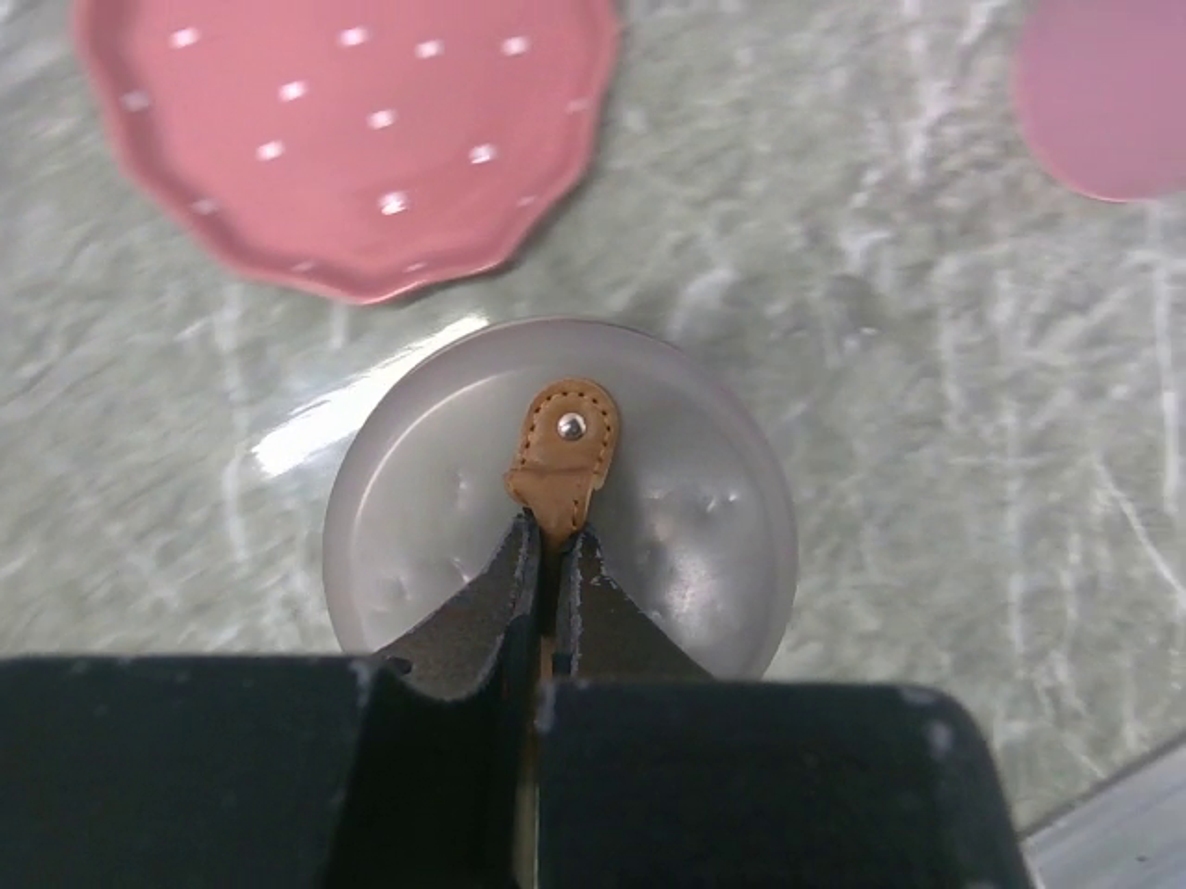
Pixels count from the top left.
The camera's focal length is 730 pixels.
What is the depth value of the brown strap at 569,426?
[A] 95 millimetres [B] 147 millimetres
B

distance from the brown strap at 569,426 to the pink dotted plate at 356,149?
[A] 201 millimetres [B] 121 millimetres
A

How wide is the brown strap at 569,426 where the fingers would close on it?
18 millimetres

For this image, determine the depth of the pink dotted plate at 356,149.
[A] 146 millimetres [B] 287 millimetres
B

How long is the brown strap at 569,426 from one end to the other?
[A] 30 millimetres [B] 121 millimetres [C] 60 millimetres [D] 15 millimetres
A

